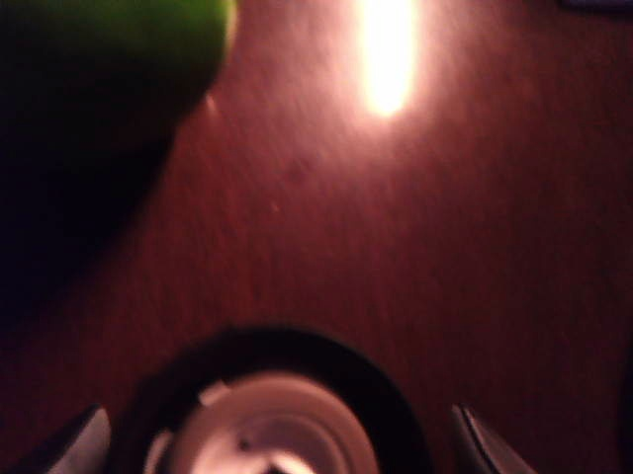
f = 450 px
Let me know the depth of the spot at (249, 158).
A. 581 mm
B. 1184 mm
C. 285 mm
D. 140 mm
D

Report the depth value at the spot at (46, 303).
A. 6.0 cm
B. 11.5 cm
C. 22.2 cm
B

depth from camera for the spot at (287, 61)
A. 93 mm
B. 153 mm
B

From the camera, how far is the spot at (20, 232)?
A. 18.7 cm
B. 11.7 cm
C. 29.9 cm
B

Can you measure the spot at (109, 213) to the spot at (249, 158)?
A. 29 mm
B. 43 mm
B

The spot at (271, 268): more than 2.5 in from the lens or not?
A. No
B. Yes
B

